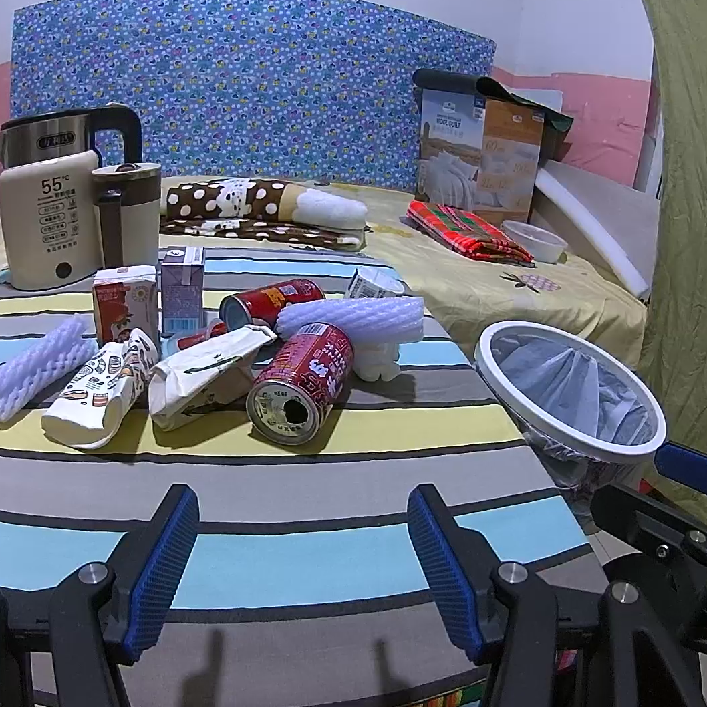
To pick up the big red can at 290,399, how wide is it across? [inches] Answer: Somewhere near 1.8 inches.
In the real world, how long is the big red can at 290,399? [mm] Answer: Around 90 millimetres, longest side.
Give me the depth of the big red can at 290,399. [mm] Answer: The big red can at 290,399 sits about 244 millimetres away.
